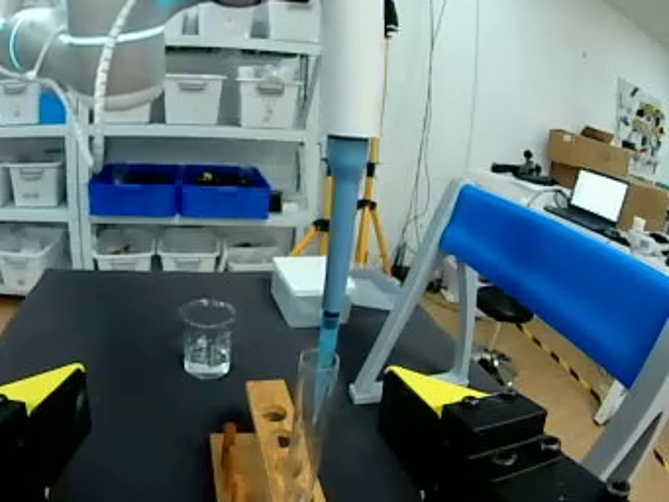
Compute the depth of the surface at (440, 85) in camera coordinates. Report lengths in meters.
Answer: 2.61 m
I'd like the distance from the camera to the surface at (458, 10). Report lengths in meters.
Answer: 2.47 m
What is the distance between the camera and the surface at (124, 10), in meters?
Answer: 0.27 m
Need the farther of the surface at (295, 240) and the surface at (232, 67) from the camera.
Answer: the surface at (295, 240)
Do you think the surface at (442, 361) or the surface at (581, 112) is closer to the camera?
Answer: the surface at (442, 361)
